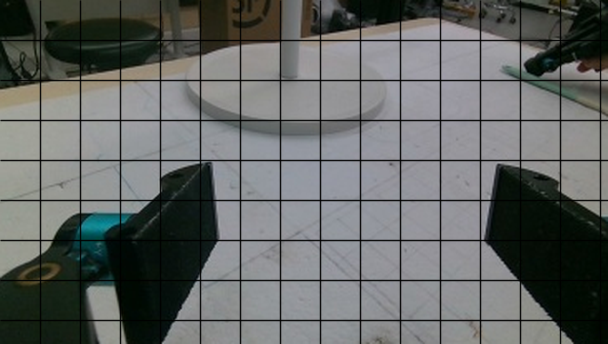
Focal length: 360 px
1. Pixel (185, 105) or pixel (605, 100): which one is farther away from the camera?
Pixel (605, 100)
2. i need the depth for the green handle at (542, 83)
Approximately 47.7 centimetres
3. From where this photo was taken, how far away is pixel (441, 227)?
Approximately 23.5 centimetres
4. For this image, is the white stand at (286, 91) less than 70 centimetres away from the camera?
Yes
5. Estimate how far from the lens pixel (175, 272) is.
Approximately 8.0 centimetres
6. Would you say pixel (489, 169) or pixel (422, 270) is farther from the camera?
Pixel (489, 169)
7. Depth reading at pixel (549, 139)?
Approximately 35.3 centimetres
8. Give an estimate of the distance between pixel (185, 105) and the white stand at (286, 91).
Approximately 9.8 centimetres
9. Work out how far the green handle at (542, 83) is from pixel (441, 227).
Approximately 37.5 centimetres
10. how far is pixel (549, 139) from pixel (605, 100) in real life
Approximately 19.3 centimetres
